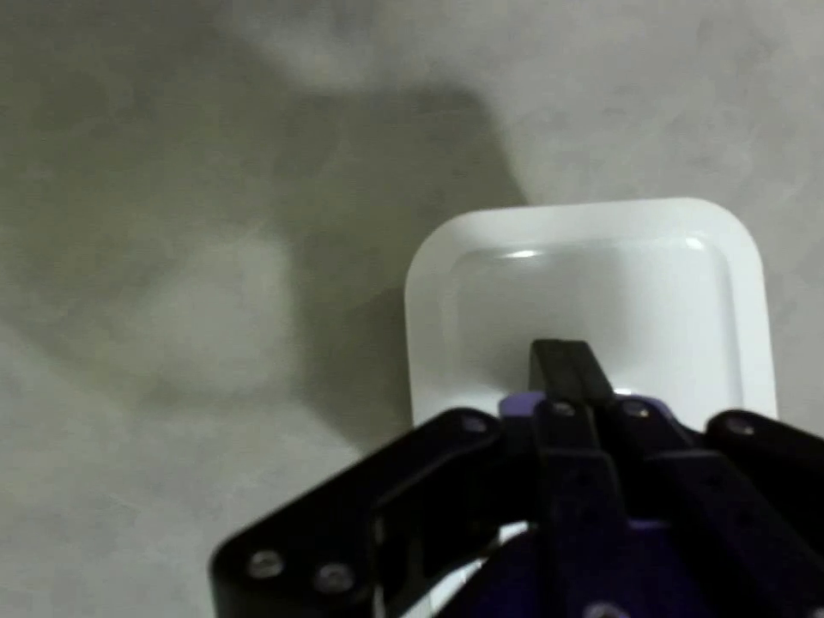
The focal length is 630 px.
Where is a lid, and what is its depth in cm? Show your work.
Location: (676, 300)
Endpoints: (406, 330), (768, 309)
Span in pixels = √((768 - 406)² + (330 - 309)²) = 363 px
True span ≈ 10.7 cm
Distance from the camera = focal length · true span / span in pixels = 630 · 10.7 / 363 = 18.6 cm
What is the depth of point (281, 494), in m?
0.330
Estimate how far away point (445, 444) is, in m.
0.113
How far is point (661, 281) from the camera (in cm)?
18.7
